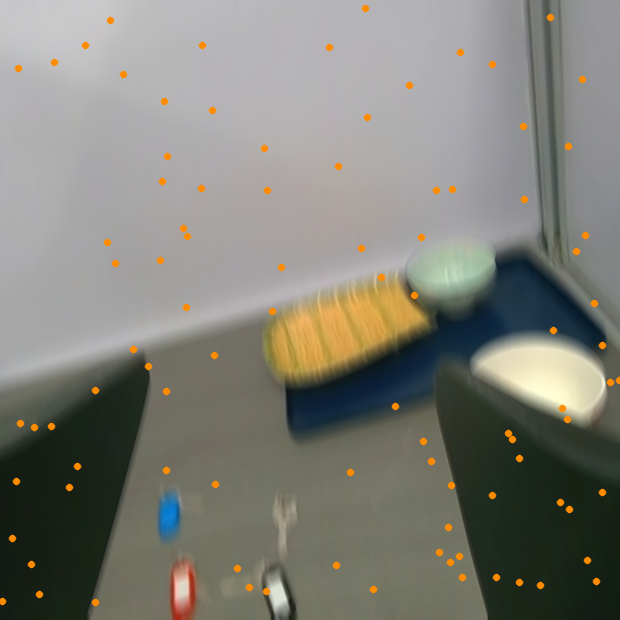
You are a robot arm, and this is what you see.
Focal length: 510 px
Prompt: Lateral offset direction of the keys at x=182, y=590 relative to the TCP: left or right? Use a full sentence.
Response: The keys at x=182, y=590 are positioned to the gripper's left.

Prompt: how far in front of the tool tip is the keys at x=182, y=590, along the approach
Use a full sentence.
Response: The forward distance from the fingertips along the gripper's pointing direction to the keys at x=182, y=590 is 1.4 centimeters.

